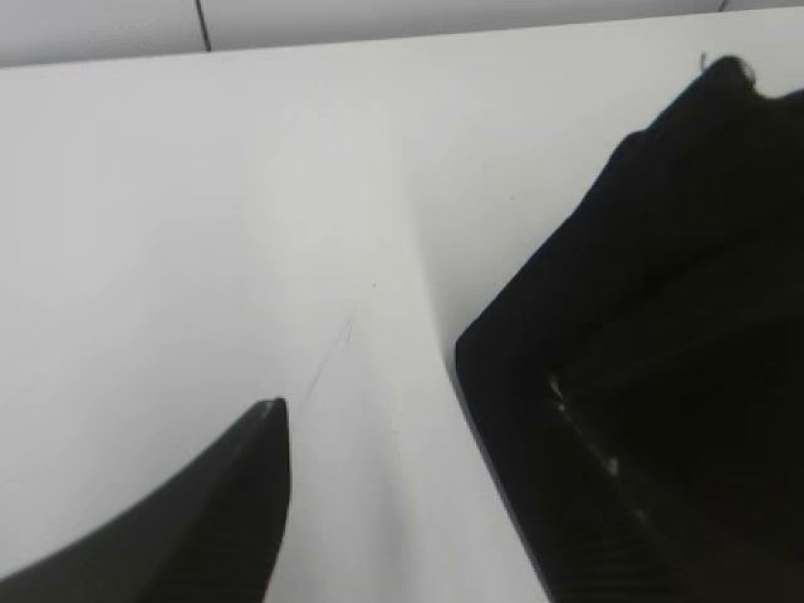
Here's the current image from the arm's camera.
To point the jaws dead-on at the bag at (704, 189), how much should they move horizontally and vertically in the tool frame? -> Move 2.6 inches right and 1.6 inches up.
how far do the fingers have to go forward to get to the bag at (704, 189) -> I'd say 1.6 inches.
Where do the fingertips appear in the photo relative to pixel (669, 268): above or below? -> In the photo, the fingertips are below pixel (669, 268).
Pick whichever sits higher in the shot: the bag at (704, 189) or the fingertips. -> In the shot, the bag at (704, 189) appears higher than the fingertips.
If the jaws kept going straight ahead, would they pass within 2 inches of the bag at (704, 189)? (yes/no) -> no
